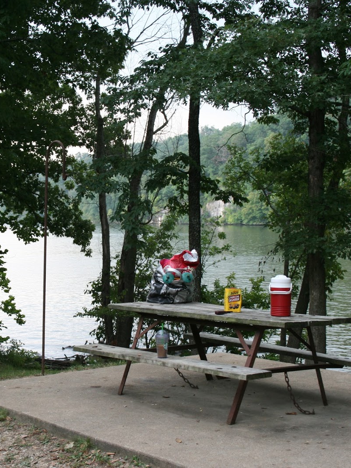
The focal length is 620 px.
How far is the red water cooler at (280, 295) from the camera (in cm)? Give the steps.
Edge pixels: (280, 274), (280, 316)
Actual span ≈ 34.2 cm
Span in the image = 316 − 274 = 42 px
Depth = focal length × actual span ÷ span in the image = 620 × 34.2 ÷ 42 = 504.9 cm
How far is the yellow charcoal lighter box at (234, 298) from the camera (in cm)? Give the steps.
Edge pixels: (232, 287), (232, 312)
Actual span ≈ 21.1 cm
Span in the image = 312 − 287 = 25 px
Depth = focal length × actual span ÷ span in the image = 620 × 21.1 ÷ 25 = 523.3 cm
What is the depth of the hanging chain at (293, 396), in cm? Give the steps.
Edge pixels: (283, 372), (313, 414)
Actual span ≈ 43.0 cm
Span in the image = √((313 − 283)² + (414 − 372)²) = 52 px
Depth = focal length × actual span ÷ span in the image = 620 × 43.0 ÷ 52 = 512.7 cm
